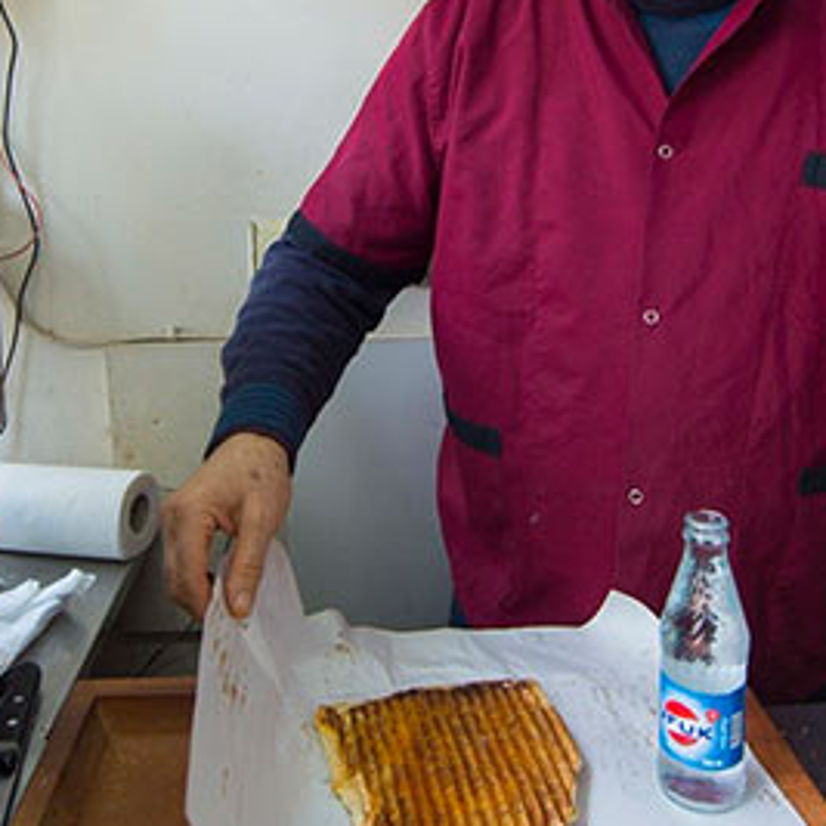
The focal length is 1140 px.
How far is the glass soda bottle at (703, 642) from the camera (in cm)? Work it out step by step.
Opposite edges: (705, 510), (701, 812)
True size ≈ 25.2 cm
Apparent size = √((705 - 701)² + (812 - 510)²) = 302 px
Depth = focal length · true size / apparent size = 1140 · 25.2 / 302 = 95.1 cm
